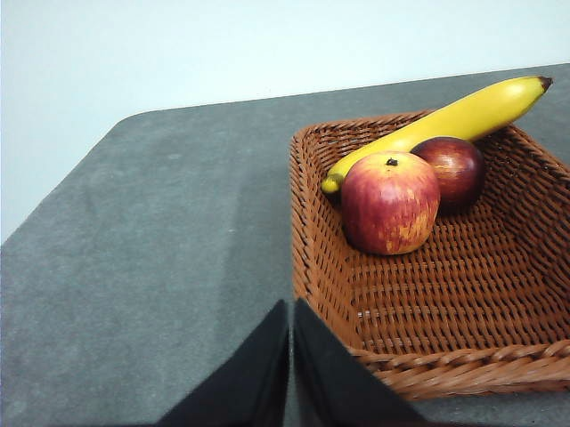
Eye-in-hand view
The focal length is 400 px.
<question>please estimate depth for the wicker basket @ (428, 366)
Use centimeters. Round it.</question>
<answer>17 cm.</answer>
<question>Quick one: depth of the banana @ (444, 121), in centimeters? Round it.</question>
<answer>35 cm.</answer>
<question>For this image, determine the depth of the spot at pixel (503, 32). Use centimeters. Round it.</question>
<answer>66 cm.</answer>
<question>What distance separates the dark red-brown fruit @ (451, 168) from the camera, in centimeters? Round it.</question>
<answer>31 cm.</answer>
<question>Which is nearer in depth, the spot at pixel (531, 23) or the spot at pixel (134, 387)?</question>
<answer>The spot at pixel (134, 387).</answer>
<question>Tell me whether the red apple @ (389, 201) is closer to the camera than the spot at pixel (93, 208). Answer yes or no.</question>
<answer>Yes.</answer>
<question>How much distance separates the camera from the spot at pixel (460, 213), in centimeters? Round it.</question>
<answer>34 cm.</answer>
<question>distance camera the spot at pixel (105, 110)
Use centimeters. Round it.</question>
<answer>69 cm.</answer>
